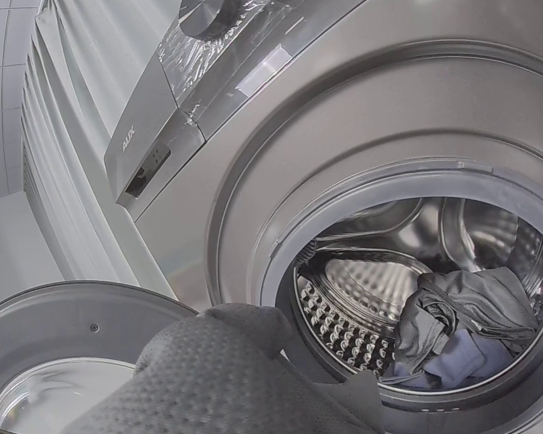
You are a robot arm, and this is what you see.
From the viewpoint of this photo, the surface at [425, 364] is 0.29 metres away.
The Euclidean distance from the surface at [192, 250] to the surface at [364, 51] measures 0.25 metres.
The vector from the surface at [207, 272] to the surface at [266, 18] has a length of 0.26 metres.
